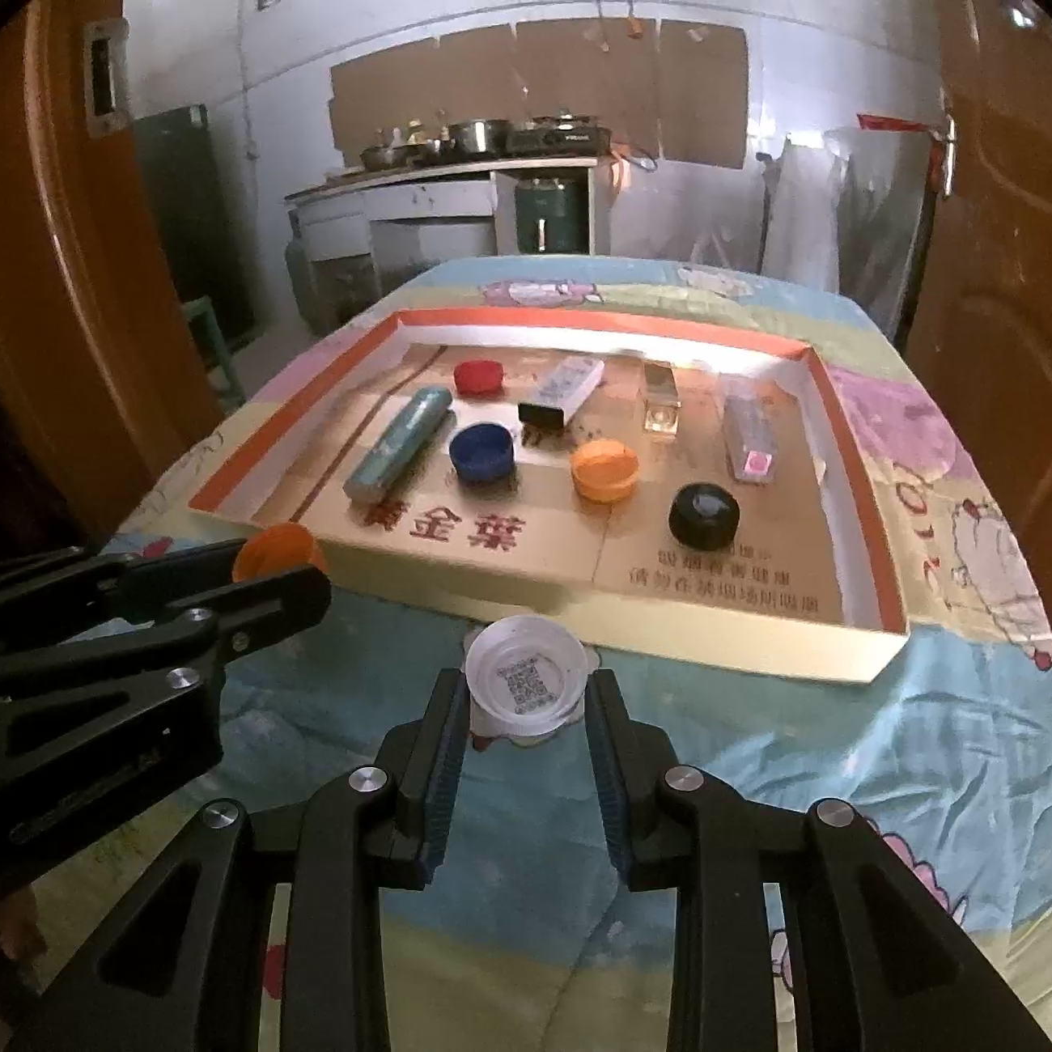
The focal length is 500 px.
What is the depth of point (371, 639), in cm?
18.0
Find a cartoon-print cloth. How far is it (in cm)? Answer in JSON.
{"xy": [863, 768], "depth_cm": 12.7}
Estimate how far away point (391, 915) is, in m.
0.112
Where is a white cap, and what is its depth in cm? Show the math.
Position in the image: (524, 672)
Edges: (519, 743), (536, 614)
Size in the image = √((536 - 519)² + (743 - 614)²) = 130 px
Physical size ≈ 3.4 cm
Depth = focal length × physical size / size in the image = 500 × 3.4 / 130 = 13.1 cm
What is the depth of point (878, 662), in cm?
13.6
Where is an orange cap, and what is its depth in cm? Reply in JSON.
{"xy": [278, 549], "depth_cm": 14.4}
